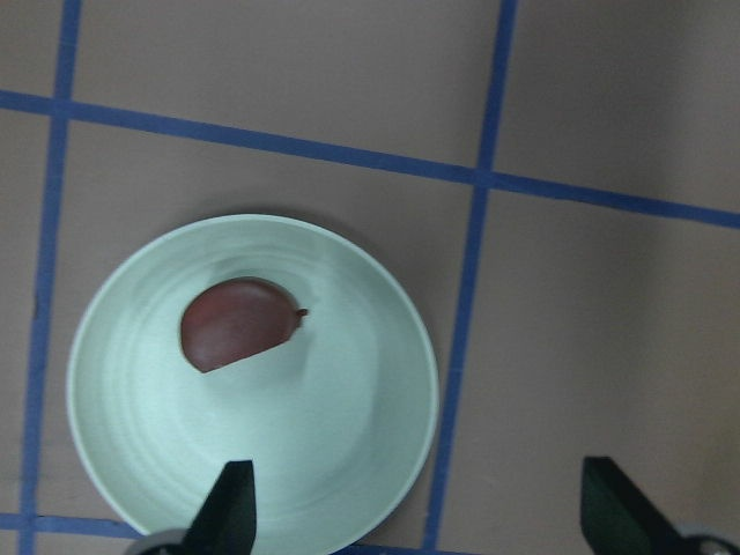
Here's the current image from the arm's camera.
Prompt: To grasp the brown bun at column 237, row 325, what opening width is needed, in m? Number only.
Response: 0.042

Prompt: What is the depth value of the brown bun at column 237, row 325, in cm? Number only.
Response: 28.2

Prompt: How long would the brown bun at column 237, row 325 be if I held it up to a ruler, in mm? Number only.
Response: 63

